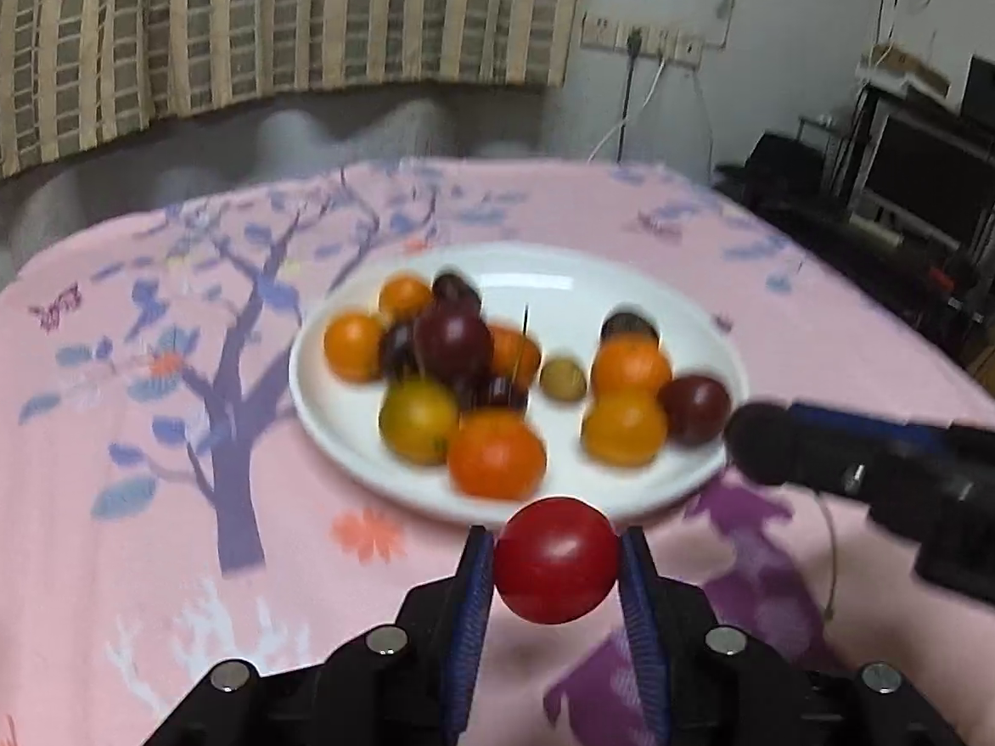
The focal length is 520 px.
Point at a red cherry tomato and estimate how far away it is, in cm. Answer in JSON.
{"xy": [559, 551], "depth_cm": 11.0}
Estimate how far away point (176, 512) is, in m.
0.20
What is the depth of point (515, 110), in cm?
99.0
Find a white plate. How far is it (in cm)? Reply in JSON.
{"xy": [568, 290], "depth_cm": 37.7}
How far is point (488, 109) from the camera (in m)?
0.96
